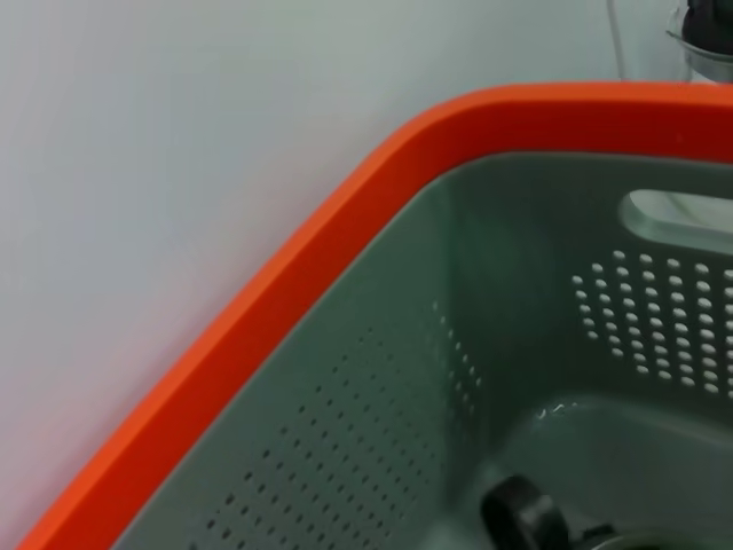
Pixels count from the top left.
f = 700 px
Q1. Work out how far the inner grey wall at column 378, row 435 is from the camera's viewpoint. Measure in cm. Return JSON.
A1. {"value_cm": 30.2}

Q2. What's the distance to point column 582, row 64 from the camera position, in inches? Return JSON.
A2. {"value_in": 15.0}

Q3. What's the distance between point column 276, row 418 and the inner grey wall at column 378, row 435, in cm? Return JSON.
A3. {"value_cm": 6.2}

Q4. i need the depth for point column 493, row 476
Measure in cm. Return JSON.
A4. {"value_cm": 36.2}

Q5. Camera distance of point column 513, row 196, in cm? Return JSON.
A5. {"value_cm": 27.5}

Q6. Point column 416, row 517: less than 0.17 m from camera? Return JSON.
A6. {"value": false}

